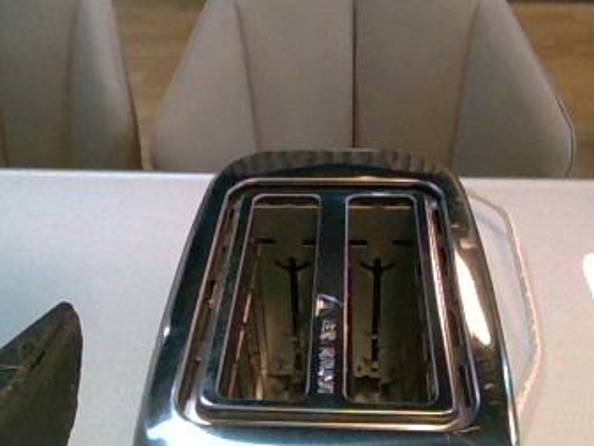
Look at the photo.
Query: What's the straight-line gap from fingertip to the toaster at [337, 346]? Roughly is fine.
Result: 21 cm
